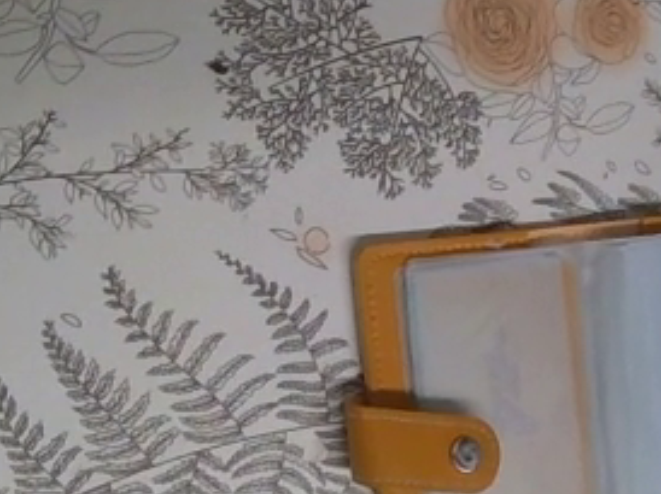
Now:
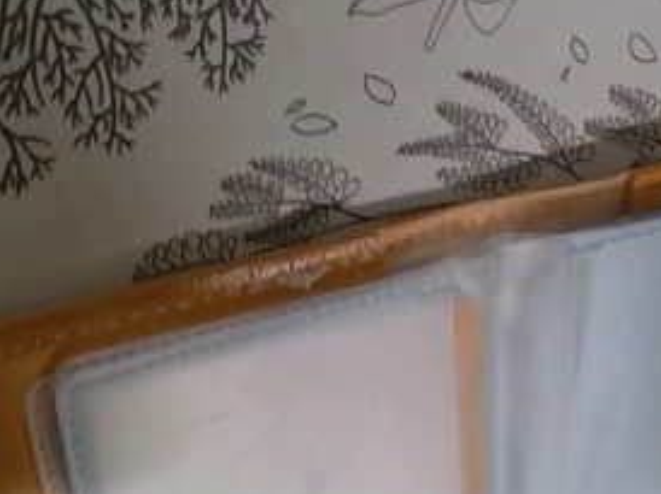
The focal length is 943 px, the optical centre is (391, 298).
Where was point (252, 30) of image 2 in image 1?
[474, 146]
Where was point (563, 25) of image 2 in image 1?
[602, 154]
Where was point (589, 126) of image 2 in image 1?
[621, 201]
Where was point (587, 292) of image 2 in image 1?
[625, 270]
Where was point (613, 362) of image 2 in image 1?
[643, 310]
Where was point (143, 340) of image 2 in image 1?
[435, 259]
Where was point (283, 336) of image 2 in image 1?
[489, 266]
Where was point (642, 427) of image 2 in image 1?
out of view
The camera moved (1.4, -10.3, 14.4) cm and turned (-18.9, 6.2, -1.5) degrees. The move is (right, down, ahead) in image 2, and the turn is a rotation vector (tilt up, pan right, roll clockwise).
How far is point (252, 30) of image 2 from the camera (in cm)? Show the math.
In image 1: (474, 146)
Lens distortion: small
Corrected for the turn = (474, 146) rotated by (18.9, -6.2, 1.5) degrees = (383, -202)
Parallax in y = -202 - 30 = -232 px
Pixels from centre = -202 - 298 = -500 px
Depth = (focal length · move down - pixels from centre · move ahead) / parallax = (943 · (-10.3) - (-500) · 14.4) / (-232) = (-9712.9 - (-7200)) / (-232) = -2512.9 / (-232) = 10.8 cm
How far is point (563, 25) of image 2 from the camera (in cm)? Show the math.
In image 1: (602, 154)
Lens distortion: small
Corrected for the turn = (602, 154) rotated by (18.9, -6.2, 1.5) degrees = (522, -183)
Parallax in y = -183 - 25 = -208 px
Pixels from centre = -183 - 298 = -481 px
Depth = (focal length · move down - pixels from centre · move ahead) / parallax = (943 · (-10.3) - (-481) · 14.4) / (-208) = (-9712.9 - (-6926.4)) / (-208) = -2786.5 / (-208) = 13.4 cm
